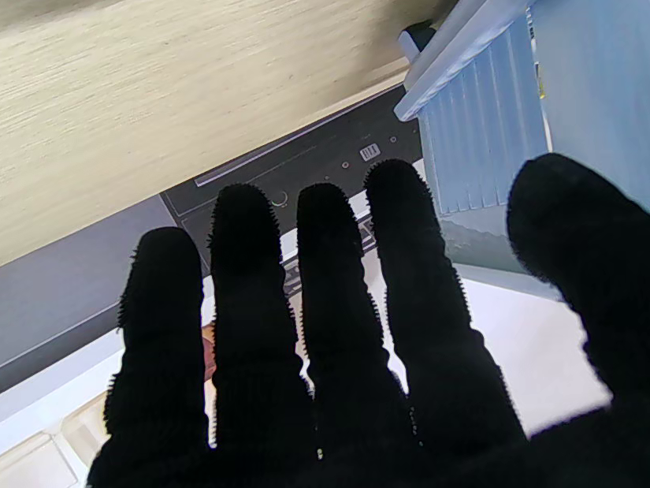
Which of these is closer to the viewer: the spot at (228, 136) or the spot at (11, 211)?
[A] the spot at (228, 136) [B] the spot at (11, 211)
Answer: B
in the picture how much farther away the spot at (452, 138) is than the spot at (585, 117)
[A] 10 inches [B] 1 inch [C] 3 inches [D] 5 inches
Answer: D
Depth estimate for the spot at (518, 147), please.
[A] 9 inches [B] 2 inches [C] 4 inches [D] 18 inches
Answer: A
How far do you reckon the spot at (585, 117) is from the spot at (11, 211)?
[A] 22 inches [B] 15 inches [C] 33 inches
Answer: B
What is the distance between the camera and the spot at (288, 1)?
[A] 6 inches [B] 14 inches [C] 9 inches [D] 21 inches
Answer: C
